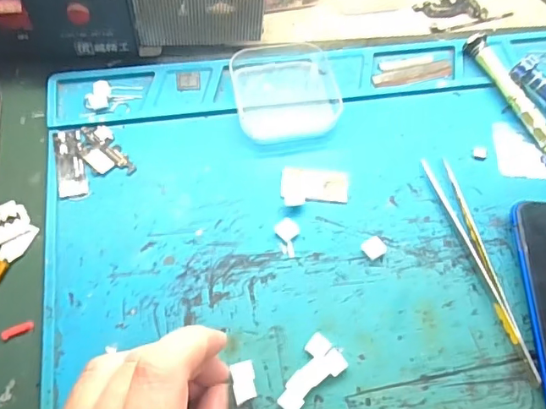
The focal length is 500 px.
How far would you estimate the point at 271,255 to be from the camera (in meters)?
0.27

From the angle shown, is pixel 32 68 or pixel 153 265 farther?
pixel 32 68

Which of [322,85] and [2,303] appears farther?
[322,85]

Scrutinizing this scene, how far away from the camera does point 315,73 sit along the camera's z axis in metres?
0.33

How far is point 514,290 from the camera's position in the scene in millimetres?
274

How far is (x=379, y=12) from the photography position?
0.37 metres

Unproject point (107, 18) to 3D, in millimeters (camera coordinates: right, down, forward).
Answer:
(-96, -108, 288)

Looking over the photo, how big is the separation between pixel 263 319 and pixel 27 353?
4.60 inches

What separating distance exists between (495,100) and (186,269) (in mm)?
229

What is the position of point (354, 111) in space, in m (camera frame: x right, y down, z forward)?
(0.052, -0.059, 0.317)

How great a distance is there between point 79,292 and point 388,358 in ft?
0.53

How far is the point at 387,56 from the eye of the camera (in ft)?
1.12

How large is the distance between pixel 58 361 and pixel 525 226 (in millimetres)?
255

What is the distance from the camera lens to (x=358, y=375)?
0.25 metres

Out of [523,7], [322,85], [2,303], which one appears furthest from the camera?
[523,7]

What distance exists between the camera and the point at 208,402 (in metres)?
0.22

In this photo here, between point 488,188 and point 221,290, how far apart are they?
0.17 meters

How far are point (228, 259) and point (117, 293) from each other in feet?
0.20

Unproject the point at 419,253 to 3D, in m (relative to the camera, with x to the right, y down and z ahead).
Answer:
(0.082, 0.028, 0.280)

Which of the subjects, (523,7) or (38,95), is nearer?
(38,95)

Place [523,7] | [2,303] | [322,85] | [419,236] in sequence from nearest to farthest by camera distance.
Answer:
[2,303]
[419,236]
[322,85]
[523,7]

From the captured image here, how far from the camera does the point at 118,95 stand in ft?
1.02

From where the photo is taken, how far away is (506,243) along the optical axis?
0.939ft
